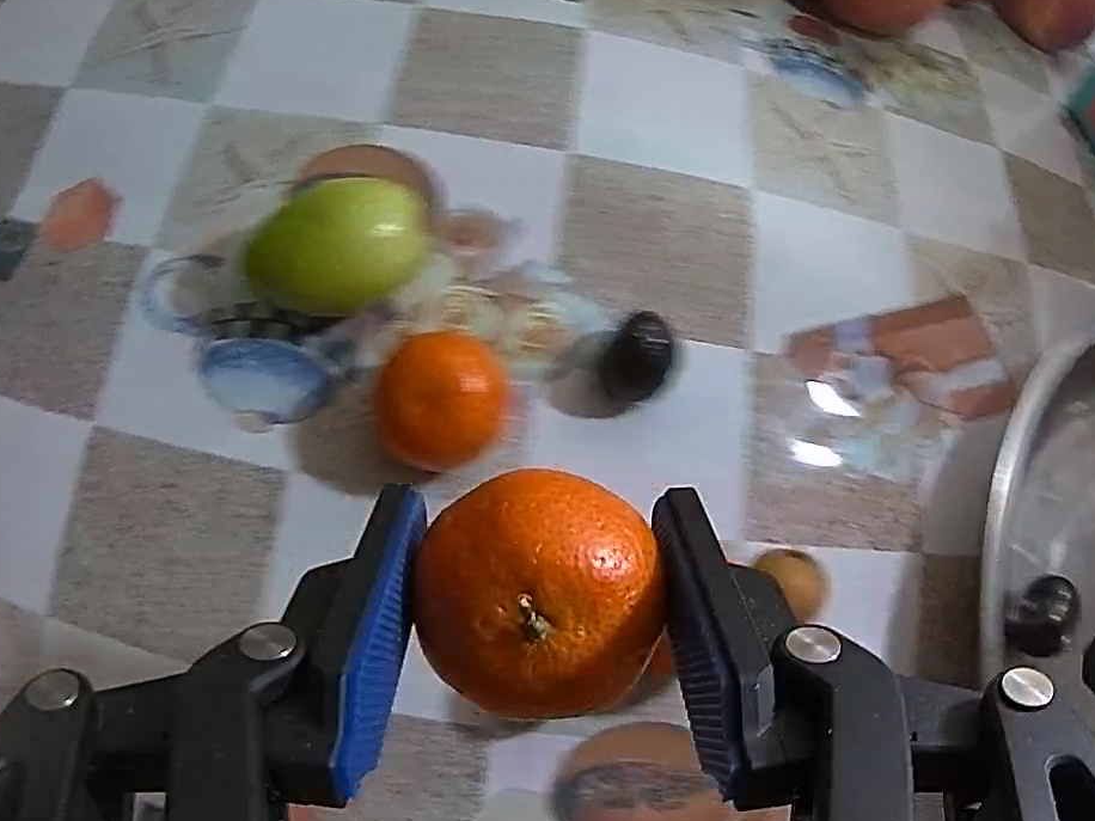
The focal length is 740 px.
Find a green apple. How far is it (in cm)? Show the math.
Pixel: (336, 243)
Edges: (244, 246), (433, 246)
Apparent span = 433 − 244 = 189 px
Actual span ≈ 5.5 cm
Depth = focal length × actual span / apparent span = 740 × 5.5 / 189 = 21.5 cm
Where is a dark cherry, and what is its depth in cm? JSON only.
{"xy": [635, 356], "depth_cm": 20.6}
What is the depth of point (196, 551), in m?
0.187
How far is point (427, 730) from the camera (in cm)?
17.5
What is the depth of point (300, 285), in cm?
19.8
